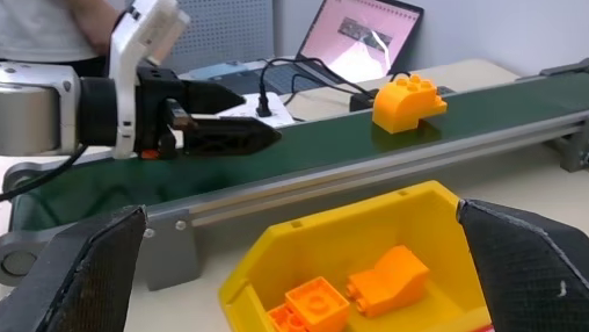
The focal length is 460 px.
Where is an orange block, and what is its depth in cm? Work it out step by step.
Pixel: (393, 286)
Edge pixels: (357, 305), (421, 263)
Span in pixels = sqrt((421 - 357)**2 + (305 - 263)**2) = 77 px
Actual span ~ 5.5 cm
Depth = focal length * actual span / span in pixels = 460 * 5.5 / 77 = 32.9 cm
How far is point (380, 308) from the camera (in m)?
0.318
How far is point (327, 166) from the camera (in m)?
0.368
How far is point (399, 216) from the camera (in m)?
0.335
